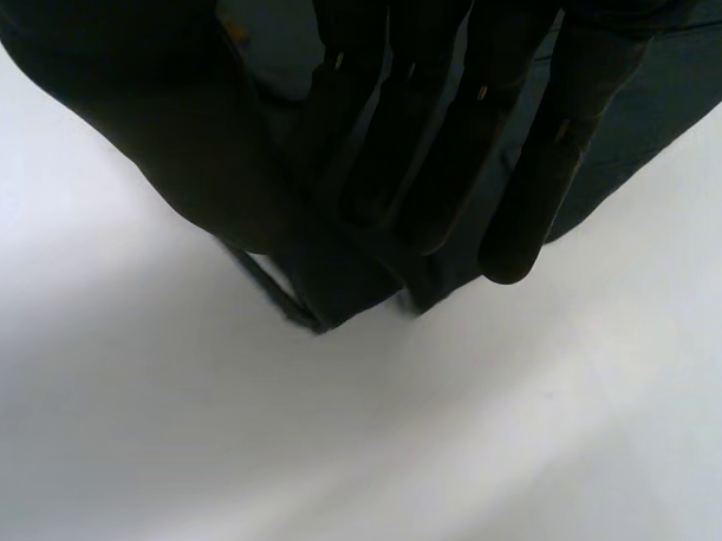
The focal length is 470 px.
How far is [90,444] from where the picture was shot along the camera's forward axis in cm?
21.7

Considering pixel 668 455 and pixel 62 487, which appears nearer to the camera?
pixel 62 487

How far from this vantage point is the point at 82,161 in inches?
8.97

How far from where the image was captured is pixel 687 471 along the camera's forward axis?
0.965 feet

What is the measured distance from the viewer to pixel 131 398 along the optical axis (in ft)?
0.731

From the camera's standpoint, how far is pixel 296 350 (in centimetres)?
24.2

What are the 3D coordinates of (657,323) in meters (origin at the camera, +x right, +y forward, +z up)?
(0.191, 0.299, -0.034)

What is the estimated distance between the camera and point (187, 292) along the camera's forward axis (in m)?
0.232

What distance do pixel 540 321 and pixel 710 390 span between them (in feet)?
0.440

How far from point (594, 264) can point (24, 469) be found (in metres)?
0.325

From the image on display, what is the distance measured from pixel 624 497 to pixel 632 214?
180 millimetres

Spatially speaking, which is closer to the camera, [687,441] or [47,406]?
[47,406]

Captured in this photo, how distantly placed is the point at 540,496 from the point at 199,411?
0.651 ft

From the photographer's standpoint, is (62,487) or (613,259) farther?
(613,259)

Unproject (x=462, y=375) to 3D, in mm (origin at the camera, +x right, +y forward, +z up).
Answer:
(57, 264, -59)

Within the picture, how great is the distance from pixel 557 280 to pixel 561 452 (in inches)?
4.03

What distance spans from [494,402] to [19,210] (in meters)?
0.266

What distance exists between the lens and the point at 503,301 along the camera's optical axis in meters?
0.272

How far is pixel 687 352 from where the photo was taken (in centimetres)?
30.2

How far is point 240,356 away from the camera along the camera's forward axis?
0.235 m

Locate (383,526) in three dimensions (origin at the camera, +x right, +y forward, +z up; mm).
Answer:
(12, 246, -135)
